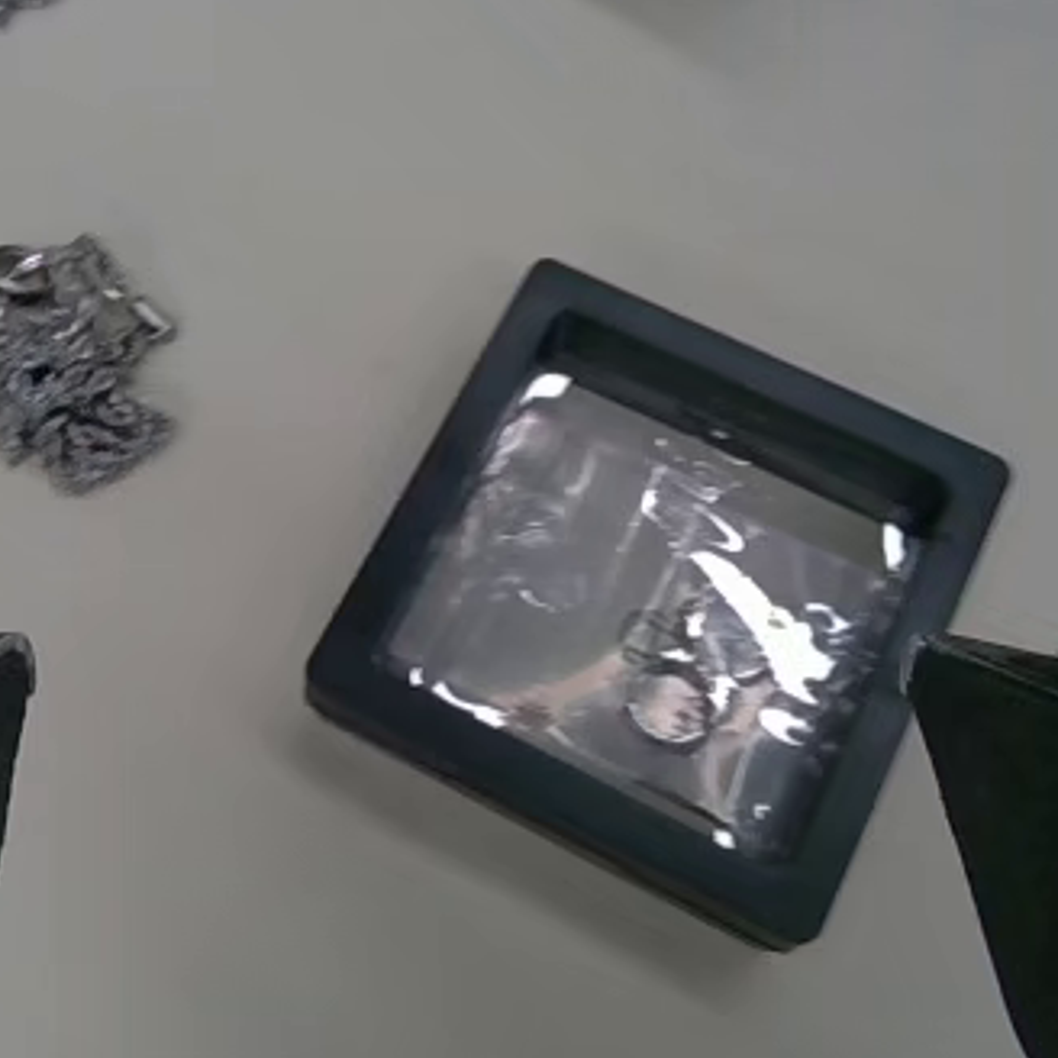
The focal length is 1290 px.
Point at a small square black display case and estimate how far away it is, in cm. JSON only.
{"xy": [827, 440], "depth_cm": 17.1}
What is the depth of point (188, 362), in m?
0.192
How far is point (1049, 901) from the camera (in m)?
0.081
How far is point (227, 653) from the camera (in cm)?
17.6
